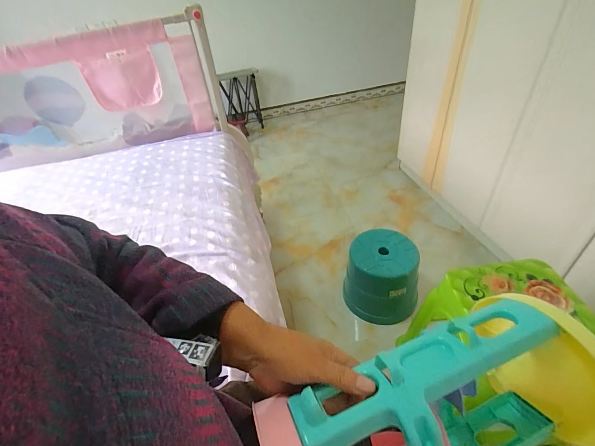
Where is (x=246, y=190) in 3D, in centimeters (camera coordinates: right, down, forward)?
(-17.8, -11.5, 105.7)

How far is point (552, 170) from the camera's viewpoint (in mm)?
1215

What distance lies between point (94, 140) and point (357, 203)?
51.30 inches

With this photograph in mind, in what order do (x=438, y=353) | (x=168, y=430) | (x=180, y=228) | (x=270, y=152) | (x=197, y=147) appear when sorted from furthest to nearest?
(x=270, y=152) > (x=197, y=147) > (x=180, y=228) > (x=438, y=353) > (x=168, y=430)

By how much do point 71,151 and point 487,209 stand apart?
1.855 metres

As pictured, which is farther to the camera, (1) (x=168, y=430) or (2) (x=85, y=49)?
(2) (x=85, y=49)

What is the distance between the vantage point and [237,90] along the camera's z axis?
7.747ft

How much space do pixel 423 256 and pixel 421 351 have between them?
1.126 metres

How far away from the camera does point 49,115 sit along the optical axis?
3.855 feet

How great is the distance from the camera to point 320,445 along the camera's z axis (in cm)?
25.1

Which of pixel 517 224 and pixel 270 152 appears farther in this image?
pixel 270 152

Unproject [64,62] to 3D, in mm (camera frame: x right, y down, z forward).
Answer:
(-817, -563, 1057)

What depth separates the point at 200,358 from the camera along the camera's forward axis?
0.273m

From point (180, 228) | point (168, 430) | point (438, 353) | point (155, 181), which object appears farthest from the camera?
point (155, 181)

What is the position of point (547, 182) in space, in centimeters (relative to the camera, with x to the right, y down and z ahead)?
(102.1, -16.4, 122.8)

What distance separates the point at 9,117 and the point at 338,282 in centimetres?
144.6

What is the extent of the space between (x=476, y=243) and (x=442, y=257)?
0.179 m

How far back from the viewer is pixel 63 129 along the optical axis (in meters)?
1.204

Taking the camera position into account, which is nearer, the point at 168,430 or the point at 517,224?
the point at 168,430

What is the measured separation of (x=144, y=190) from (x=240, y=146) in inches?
19.62

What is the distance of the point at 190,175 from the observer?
41.45 inches

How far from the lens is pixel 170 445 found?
170 mm

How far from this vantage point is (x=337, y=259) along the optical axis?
1368mm
